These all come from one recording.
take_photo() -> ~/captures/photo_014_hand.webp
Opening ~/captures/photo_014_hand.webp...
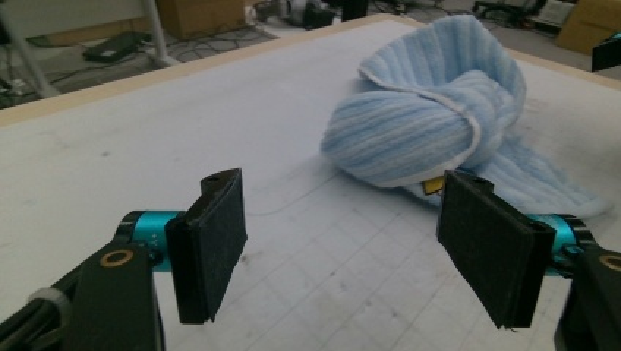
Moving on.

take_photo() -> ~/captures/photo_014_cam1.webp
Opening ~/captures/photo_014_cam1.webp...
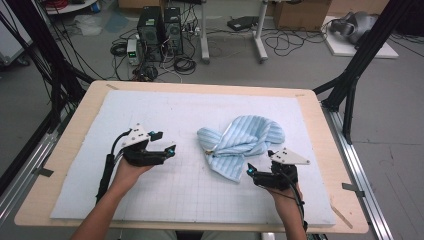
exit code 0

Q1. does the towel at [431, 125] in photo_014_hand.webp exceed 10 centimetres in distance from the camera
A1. yes

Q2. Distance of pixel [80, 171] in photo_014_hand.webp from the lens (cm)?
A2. Depth: 23.6 centimetres.

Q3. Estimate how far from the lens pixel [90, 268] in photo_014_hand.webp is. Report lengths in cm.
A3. It's 6.1 centimetres away.

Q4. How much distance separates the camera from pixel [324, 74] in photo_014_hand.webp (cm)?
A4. Somewhere near 38.7 centimetres.

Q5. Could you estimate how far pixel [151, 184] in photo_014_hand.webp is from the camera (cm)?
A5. Pixel [151, 184] in photo_014_hand.webp sits about 23.1 centimetres away.

